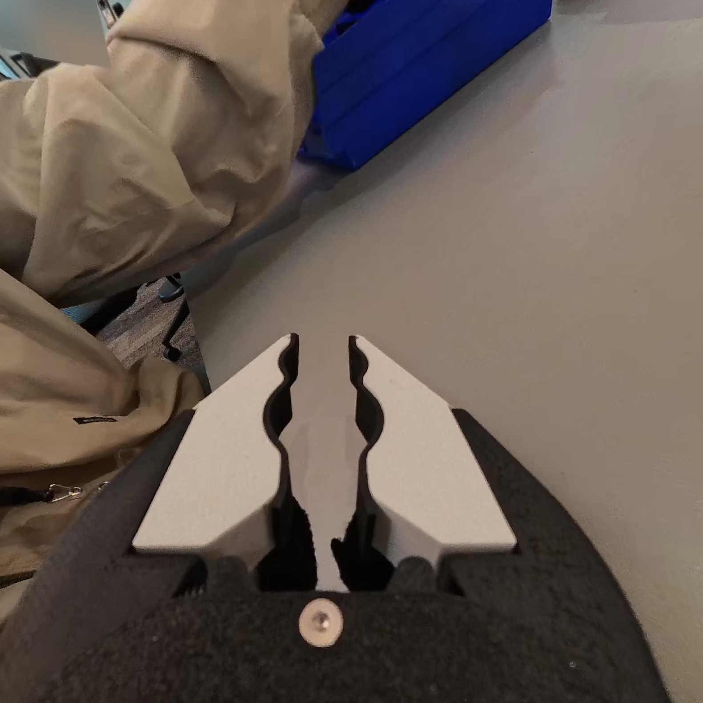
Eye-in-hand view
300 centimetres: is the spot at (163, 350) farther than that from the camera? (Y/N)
N.
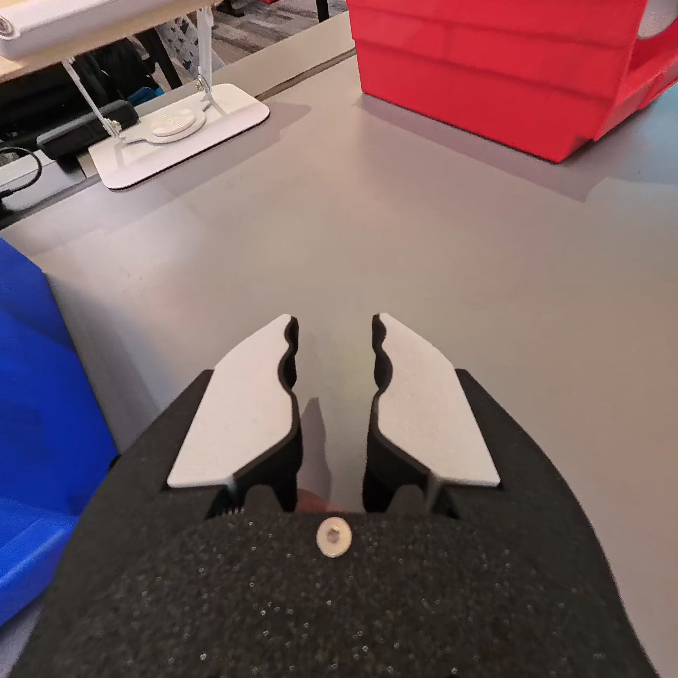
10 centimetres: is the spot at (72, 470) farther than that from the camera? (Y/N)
Y.
